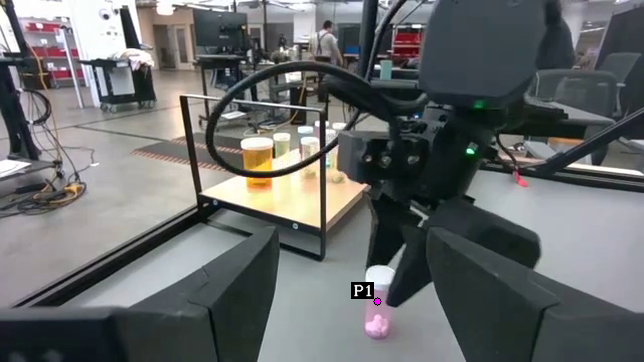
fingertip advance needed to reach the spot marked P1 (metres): 0.13
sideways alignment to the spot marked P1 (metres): 0.04 right
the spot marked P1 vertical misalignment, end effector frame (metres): 0.14 down
